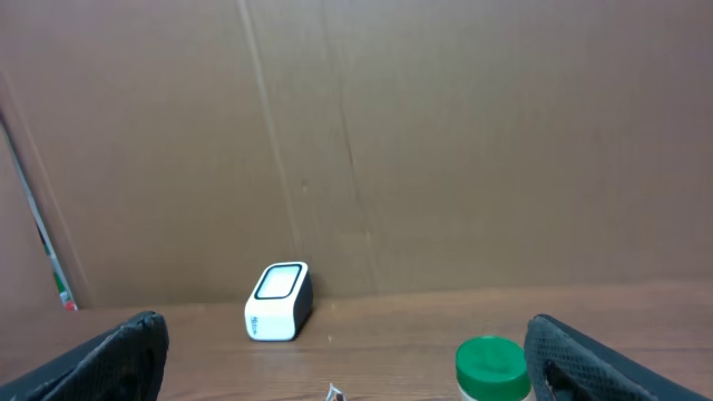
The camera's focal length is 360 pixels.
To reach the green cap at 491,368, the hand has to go right.
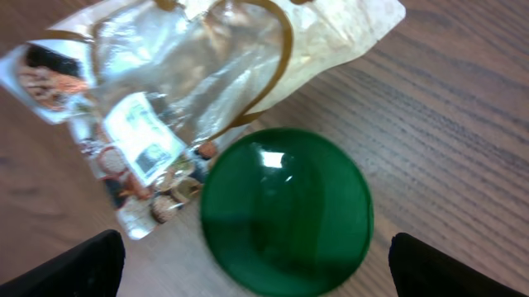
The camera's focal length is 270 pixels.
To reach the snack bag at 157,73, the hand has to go left.
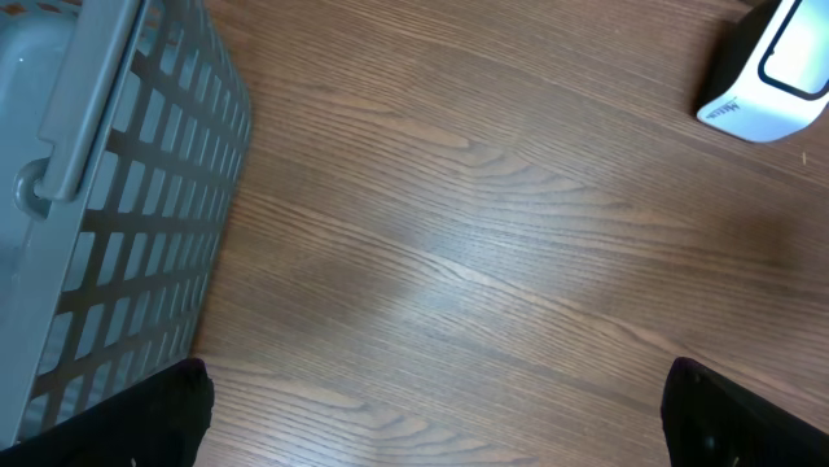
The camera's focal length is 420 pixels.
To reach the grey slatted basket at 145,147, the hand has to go left.
